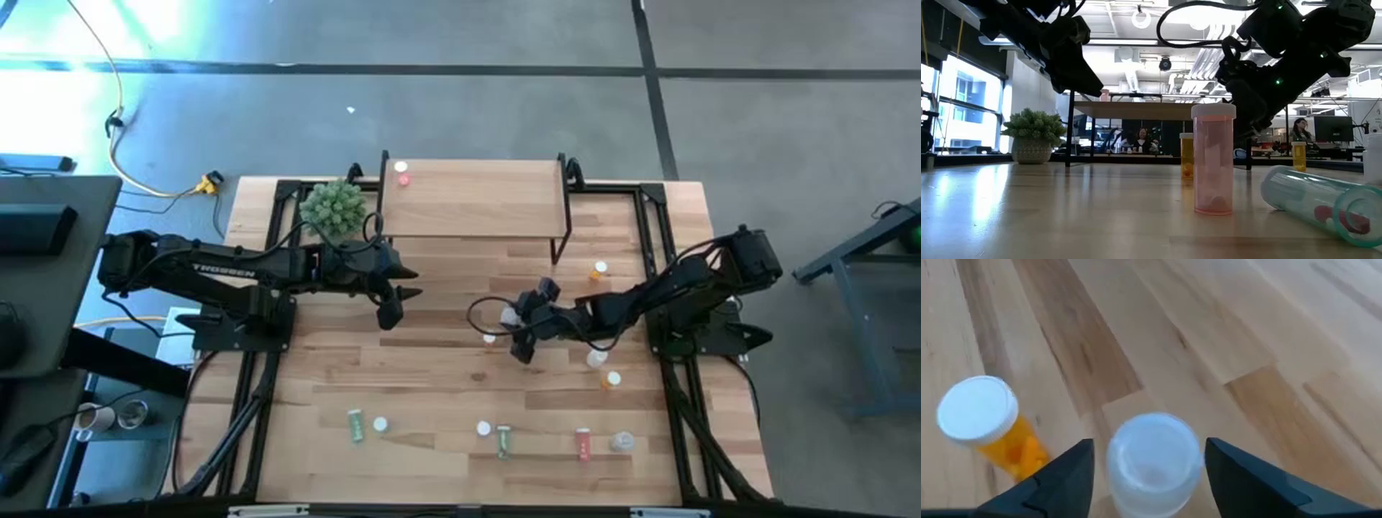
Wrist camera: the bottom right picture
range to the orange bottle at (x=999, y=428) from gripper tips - 2 inches
